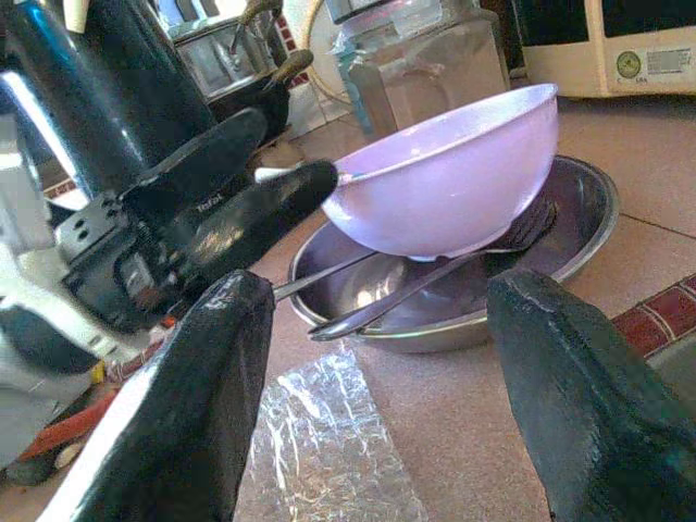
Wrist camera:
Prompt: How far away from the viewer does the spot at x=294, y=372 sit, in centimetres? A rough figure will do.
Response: 24 cm.

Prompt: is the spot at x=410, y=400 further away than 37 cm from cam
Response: No.

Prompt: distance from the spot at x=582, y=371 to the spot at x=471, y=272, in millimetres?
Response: 190 mm.

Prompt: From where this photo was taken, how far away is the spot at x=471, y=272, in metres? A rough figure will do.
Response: 0.25 m.

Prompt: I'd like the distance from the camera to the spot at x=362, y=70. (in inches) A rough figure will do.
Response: 16 in.

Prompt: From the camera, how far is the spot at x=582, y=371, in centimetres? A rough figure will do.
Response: 6 cm.

